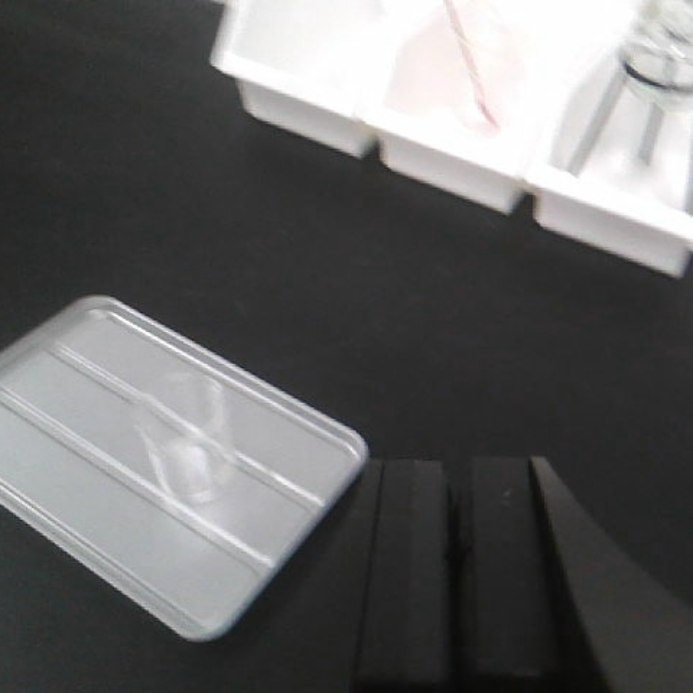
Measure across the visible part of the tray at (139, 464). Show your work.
Actual size: about 14.6 cm
Endpoints: (73, 555), (218, 357)
Apparent size = sqrt((218 - 73)^2 + (555 - 357)^2) = 245 px
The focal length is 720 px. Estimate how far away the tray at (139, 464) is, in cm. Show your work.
Distance = focal length * actual size / apparent size = 720 * 14.6 / 245 = 42.9 cm
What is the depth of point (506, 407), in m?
0.486
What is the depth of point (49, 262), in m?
0.553
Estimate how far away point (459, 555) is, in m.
0.092
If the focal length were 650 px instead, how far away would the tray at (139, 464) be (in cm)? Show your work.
Distance = focal length * actual size / apparent size = 650 * 14.6 / 245 = 38.7 cm
